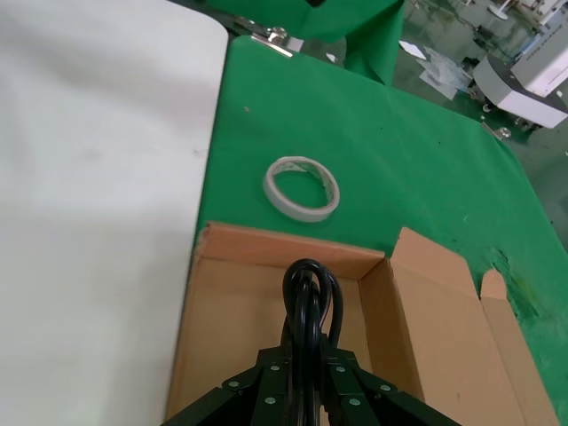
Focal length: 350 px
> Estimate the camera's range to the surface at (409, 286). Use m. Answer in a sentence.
The surface at (409, 286) sits about 0.342 m away.
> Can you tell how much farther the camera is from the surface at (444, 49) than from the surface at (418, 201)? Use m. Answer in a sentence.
It's 2.816 m deeper.
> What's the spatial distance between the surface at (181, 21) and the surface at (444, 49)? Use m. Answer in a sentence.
The distance is about 3.498 m.
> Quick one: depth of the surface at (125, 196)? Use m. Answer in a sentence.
The depth is 0.331 m.
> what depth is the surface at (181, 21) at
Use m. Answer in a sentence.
That's 0.545 m.
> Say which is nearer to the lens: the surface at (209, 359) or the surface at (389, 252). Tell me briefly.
The surface at (209, 359).
